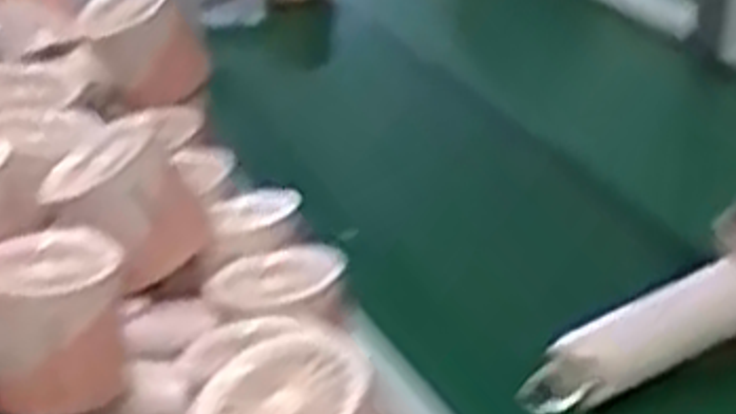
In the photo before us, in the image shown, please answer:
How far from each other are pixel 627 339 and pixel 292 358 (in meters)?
0.26

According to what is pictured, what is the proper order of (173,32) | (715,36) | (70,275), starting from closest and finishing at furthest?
(70,275) → (173,32) → (715,36)

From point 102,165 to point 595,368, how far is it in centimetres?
26.1

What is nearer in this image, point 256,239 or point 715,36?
point 256,239

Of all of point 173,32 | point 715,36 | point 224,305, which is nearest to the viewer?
point 224,305

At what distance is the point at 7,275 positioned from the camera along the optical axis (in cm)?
64.4

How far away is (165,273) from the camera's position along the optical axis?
0.75 meters

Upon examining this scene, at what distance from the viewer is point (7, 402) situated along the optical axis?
640 millimetres

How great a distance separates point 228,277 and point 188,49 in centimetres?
23.8

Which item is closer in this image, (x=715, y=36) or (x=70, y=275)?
(x=70, y=275)

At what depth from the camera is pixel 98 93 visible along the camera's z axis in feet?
2.92

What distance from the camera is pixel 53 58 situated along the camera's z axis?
2.975 ft

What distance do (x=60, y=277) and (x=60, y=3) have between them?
426 mm

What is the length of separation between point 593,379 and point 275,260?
0.535 feet

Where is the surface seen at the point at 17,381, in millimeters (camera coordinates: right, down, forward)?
(-149, 74, 636)

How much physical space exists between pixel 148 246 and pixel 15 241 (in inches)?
3.77

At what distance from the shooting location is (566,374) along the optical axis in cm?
73.3

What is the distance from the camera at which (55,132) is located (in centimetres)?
77.8

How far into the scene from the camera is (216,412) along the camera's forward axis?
52.2cm

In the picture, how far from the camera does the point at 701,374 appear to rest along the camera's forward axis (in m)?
0.78

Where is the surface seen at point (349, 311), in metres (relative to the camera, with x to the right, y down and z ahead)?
(-0.009, 0.049, 0.716)

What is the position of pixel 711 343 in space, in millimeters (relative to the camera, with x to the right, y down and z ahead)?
(168, 67, 763)
